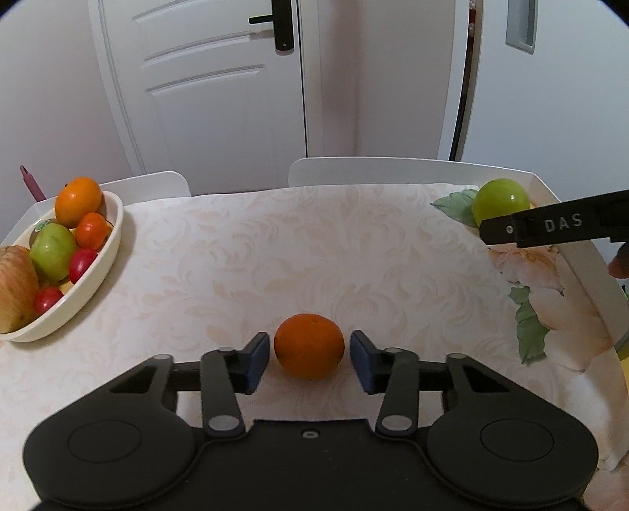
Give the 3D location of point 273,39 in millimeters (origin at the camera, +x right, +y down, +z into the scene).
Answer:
(-127, -797, 763)

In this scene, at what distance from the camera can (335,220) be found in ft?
0.804

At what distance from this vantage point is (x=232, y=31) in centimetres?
73.2

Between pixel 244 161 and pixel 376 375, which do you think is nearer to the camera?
pixel 376 375

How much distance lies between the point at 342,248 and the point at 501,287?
0.129 metres

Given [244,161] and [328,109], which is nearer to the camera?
[328,109]

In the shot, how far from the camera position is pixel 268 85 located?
0.898 meters

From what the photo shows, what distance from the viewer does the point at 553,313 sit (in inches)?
6.58

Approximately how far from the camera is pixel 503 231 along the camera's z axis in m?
0.156

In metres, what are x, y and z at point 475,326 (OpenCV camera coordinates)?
(0.108, 0.036, 0.169)

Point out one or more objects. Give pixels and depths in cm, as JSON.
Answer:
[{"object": "white door", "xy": [220, 90], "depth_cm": 90.5}, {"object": "orange tangerine", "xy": [309, 346], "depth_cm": 13.2}, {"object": "cream bowl", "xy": [106, 252], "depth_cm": 19.0}, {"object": "pale patterned tablecloth", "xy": [315, 252], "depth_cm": 22.2}]

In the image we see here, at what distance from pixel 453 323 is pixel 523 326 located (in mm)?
58

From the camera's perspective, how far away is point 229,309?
0.618 ft

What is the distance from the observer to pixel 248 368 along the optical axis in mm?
105

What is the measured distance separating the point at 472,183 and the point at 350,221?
0.140m

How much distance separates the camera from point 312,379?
139mm

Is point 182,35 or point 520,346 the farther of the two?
point 182,35

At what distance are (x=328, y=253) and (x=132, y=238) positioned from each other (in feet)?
0.618
